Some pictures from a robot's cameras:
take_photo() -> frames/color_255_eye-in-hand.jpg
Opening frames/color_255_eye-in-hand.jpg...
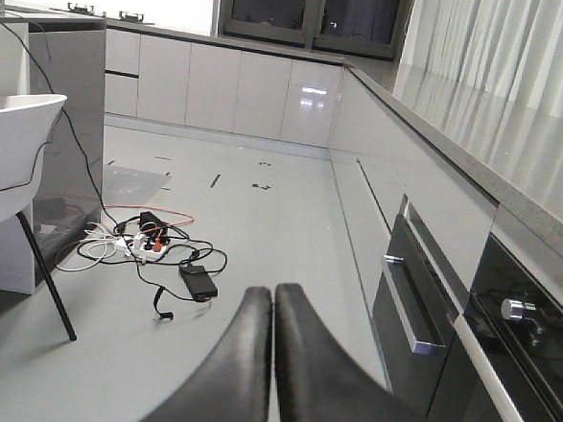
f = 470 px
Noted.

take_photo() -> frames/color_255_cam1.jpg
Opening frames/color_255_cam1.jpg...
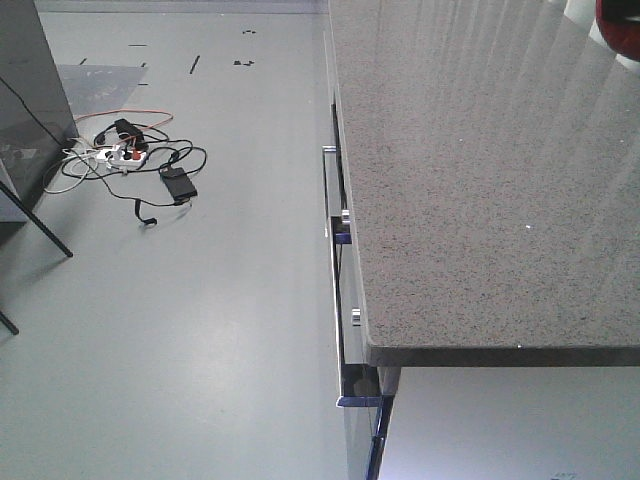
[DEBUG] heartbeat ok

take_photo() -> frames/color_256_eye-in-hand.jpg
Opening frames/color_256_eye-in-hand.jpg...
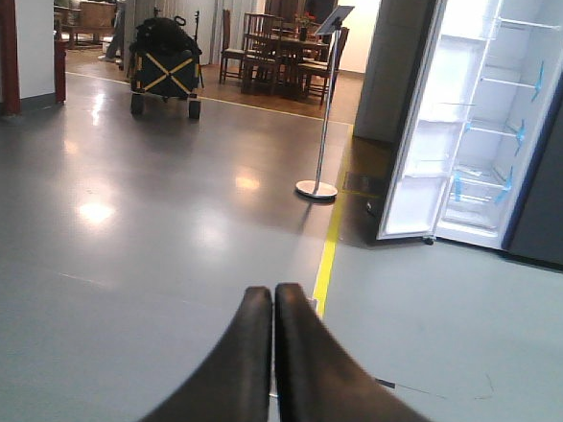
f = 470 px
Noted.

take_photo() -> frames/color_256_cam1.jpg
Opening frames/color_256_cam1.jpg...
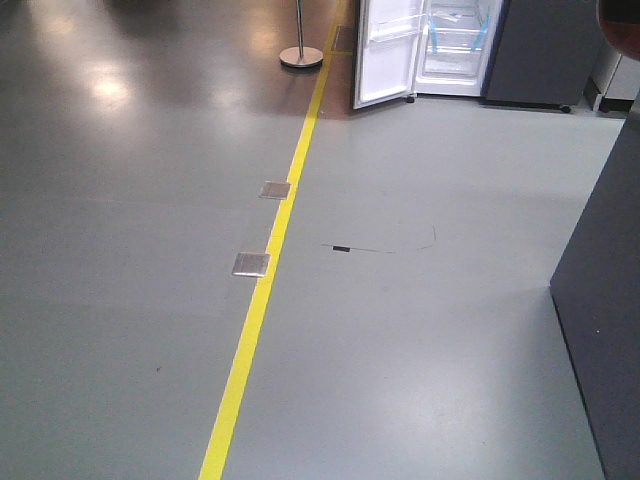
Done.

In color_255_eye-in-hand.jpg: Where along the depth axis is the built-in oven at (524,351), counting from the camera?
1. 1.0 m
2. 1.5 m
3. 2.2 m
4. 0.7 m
4.

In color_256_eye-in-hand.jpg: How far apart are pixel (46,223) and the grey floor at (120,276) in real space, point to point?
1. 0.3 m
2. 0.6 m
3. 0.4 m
2.

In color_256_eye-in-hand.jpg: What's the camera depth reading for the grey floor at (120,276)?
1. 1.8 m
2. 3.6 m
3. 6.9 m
1.

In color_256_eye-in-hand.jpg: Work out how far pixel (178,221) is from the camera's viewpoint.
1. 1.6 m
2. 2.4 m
2.

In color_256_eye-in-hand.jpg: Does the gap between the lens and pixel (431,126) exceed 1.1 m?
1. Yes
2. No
1.

